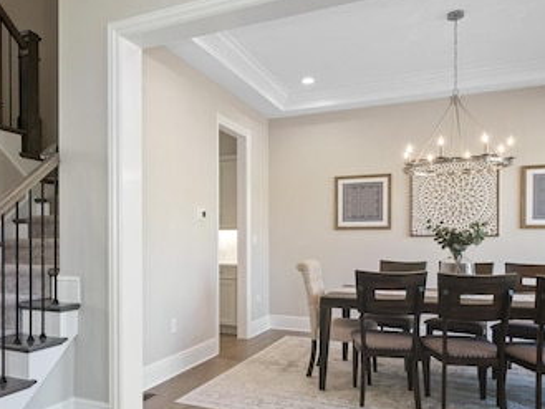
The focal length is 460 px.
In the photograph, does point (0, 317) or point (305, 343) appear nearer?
point (0, 317)

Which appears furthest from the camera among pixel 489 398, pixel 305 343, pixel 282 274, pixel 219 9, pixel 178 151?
pixel 282 274

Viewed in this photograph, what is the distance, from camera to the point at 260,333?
5.72 m

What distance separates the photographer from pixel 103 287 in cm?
261

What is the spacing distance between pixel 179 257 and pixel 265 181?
7.85ft

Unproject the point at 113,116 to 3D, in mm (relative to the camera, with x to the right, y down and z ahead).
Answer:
(-952, -512, 2675)

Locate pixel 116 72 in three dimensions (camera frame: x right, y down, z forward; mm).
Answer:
(-936, -777, 2711)

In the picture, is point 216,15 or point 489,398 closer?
point 216,15

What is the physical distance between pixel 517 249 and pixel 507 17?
2.45 meters

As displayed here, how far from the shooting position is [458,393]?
3578mm

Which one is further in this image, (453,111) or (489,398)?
(453,111)

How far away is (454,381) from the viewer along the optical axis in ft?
12.8

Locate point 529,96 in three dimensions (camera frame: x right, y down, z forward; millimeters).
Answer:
(2705, -1114, 5425)

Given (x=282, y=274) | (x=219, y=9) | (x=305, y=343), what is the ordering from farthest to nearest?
(x=282, y=274), (x=305, y=343), (x=219, y=9)

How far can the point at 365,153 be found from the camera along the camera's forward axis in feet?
19.6

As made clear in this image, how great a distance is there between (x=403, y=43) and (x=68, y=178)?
3270 millimetres

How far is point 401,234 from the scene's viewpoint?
5734 millimetres

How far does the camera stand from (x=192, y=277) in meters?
4.34

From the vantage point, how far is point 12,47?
14.2ft

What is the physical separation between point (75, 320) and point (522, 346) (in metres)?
2.90

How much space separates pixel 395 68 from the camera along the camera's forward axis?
5181mm

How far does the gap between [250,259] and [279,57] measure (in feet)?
7.60

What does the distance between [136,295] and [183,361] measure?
1573 millimetres
